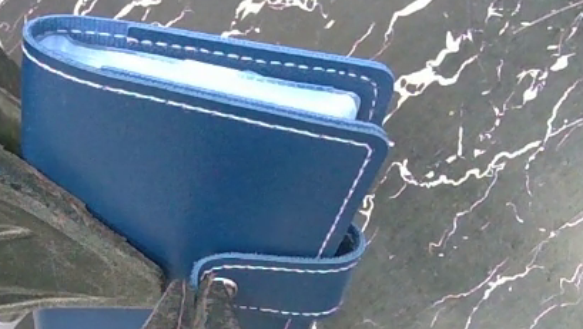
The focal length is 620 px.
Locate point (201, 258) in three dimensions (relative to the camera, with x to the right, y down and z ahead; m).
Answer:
(-0.021, 0.022, 0.140)

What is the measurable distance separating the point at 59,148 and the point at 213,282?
44 millimetres

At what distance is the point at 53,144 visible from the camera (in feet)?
0.409

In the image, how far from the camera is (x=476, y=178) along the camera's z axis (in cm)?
36.8

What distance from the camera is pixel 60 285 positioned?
142 millimetres

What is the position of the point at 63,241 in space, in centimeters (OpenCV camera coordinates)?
(-5.2, 1.7, 13.4)

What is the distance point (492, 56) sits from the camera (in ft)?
1.254

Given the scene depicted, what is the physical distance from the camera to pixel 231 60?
127mm

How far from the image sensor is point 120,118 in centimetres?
11.9

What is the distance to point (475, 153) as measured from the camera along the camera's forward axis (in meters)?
0.372

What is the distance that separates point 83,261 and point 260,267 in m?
0.041

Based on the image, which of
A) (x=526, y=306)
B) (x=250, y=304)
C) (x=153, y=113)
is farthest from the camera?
(x=526, y=306)

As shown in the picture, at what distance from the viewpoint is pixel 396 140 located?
39.5 cm

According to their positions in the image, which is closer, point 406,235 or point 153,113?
point 153,113

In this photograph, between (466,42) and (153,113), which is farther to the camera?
(466,42)

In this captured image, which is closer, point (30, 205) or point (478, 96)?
point (30, 205)

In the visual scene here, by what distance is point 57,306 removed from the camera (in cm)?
14.4

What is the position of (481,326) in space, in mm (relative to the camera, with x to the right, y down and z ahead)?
(104, 90, 347)

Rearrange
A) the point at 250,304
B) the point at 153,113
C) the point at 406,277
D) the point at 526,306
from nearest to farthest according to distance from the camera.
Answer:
the point at 153,113 → the point at 250,304 → the point at 526,306 → the point at 406,277

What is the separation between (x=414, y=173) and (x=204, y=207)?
0.270 meters

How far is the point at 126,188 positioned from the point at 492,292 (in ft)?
0.891

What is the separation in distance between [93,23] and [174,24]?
15.26 inches

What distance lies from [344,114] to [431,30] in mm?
295
